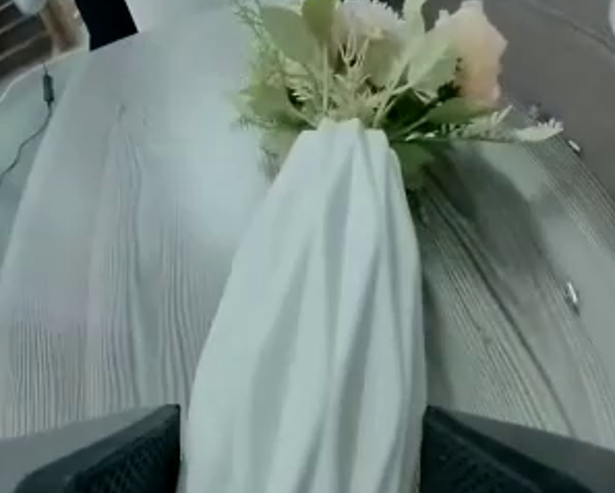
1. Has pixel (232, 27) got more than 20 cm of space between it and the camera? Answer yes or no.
Yes.
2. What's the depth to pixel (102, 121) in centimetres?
27.2 cm.
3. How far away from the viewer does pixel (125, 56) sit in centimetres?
34.1 cm.
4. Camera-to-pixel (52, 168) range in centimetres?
24.7 cm.
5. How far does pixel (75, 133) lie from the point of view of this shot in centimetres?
26.9 cm.
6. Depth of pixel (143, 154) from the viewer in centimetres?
24.1 cm.
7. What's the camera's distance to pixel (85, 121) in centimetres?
27.7 cm.
